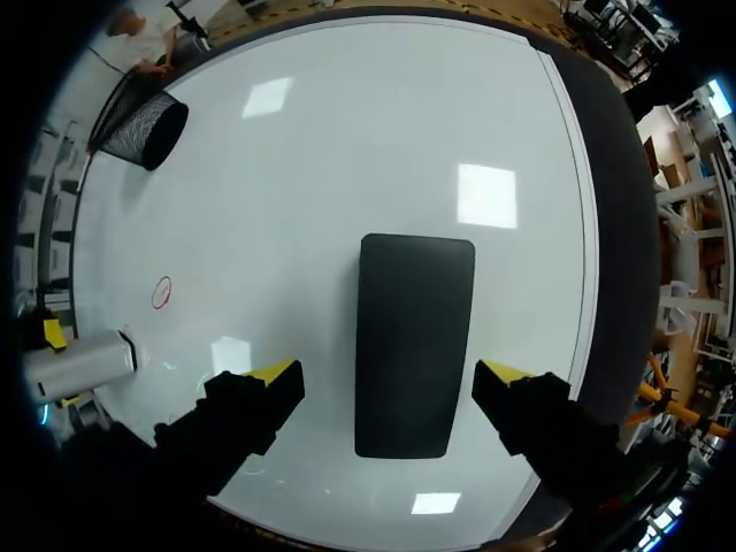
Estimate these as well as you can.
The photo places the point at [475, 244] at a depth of 0.130 meters.
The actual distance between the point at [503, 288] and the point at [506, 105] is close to 0.134 meters.
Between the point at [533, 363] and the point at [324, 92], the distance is 0.237 meters.
